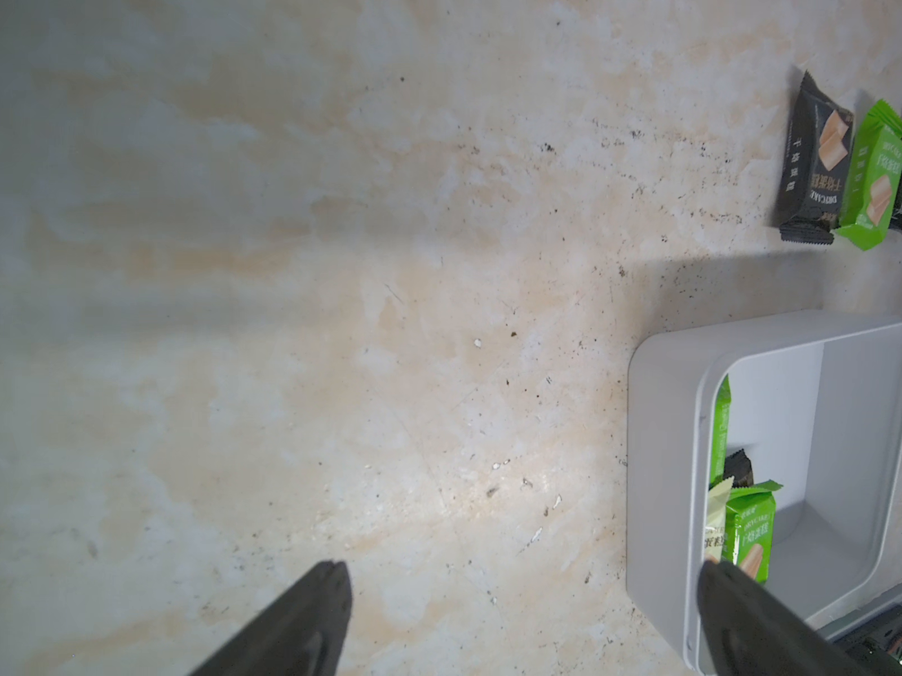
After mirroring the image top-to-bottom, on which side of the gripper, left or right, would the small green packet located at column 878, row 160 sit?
Right.
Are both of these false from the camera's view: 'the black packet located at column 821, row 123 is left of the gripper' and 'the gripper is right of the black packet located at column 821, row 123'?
Yes.
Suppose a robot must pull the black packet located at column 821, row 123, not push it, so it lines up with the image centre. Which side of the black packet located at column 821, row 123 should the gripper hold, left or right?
Left.
